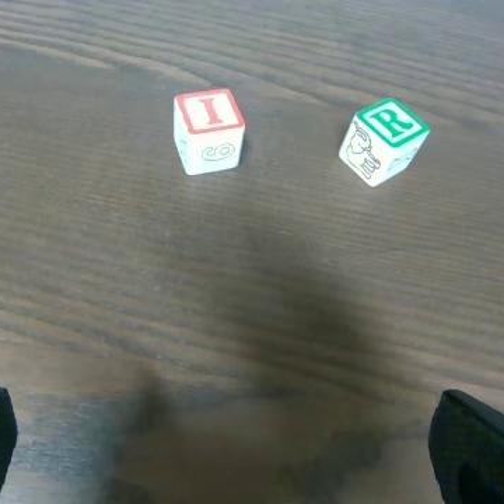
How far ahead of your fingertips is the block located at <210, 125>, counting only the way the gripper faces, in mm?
approximately 157 mm

